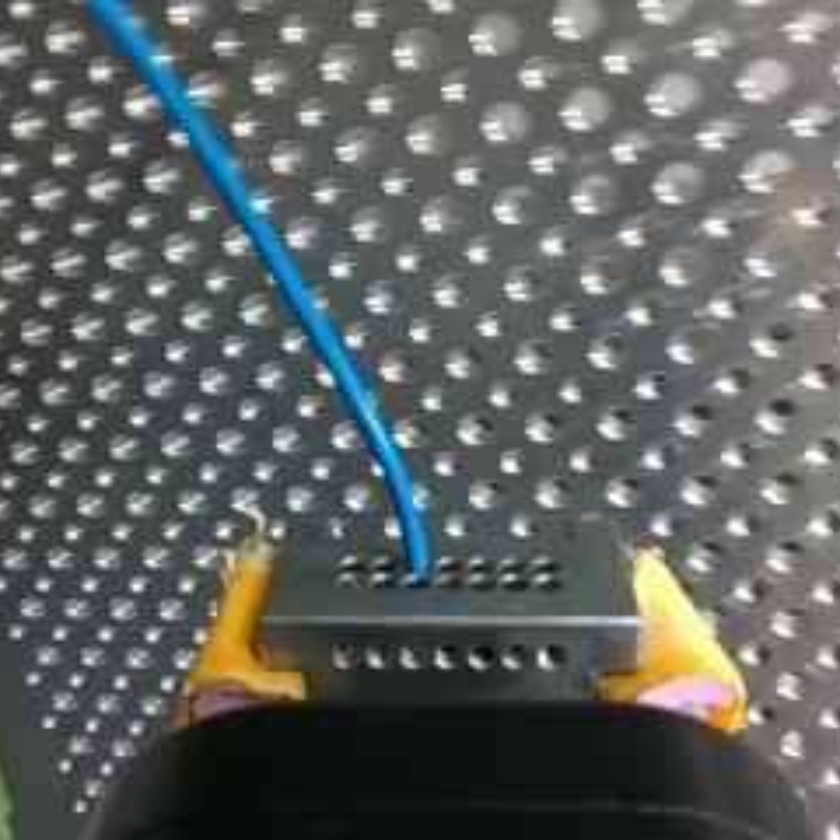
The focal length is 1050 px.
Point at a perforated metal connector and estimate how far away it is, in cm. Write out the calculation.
Location: (502, 628)
Endpoints: (260, 639), (636, 603)
Size in the image = sqrt((636 - 260)^2 + (639 - 603)^2) = 378 px
True size: about 4.0 cm
Depth = focal length * true size / size in the image = 1050 * 4.0 / 378 = 11.1 cm
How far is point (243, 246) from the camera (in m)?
0.298
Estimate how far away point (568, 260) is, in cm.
26.6
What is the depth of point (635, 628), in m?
0.109
